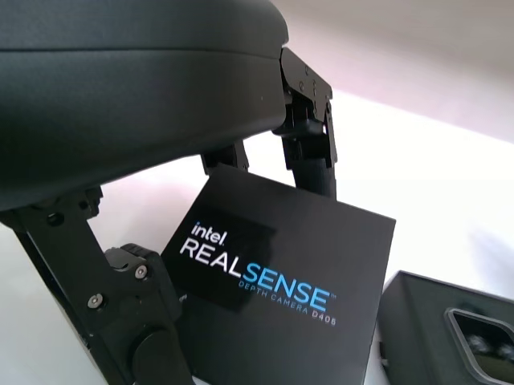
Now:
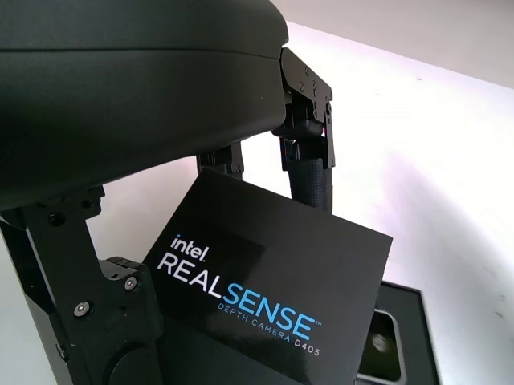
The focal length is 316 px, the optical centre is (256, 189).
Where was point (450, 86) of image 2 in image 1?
[459, 127]
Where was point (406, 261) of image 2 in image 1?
[473, 277]
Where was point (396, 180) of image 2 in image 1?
[438, 205]
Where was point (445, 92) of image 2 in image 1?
[456, 132]
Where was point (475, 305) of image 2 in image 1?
out of view
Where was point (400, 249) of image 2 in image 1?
[463, 266]
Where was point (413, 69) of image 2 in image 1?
[422, 113]
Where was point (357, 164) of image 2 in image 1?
[399, 190]
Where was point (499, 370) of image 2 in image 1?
out of view
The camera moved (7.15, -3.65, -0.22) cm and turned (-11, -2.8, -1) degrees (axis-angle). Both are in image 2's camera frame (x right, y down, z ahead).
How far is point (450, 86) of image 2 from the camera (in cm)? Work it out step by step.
Same point in image 1: (459, 127)
Lens distortion: small
Corrected for the turn = (459, 127) rotated by (11, 2.8, 1) degrees = (496, 61)
Disparity in x = 496 - 450 = 46 px
Pixels from centre = 496 - 256 = 240 px
Depth = (focal length * move right - pixels from centre * move ahead) / disparity = (316 * 7.15 - 240 * (-0.22)) / 46 = (2259.4 - (-52.8)) / 46 = 2312.2 / 46 = 50.3 cm
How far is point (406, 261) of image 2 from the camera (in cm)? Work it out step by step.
Same point in image 1: (473, 277)
Lens distortion: small
Corrected for the turn = (473, 277) rotated by (11, 2.8, 1) degrees = (487, 220)
Disparity in x = 487 - 406 = 81 px
Pixels from centre = 487 - 256 = 231 px
Depth = (focal length * move right - pixels from centre * move ahead) / disparity = (316 * 7.15 - 231 * (-0.22)) / 81 = (2259.4 - (-50.82)) / 81 = 2310.22 / 81 = 28.5 cm
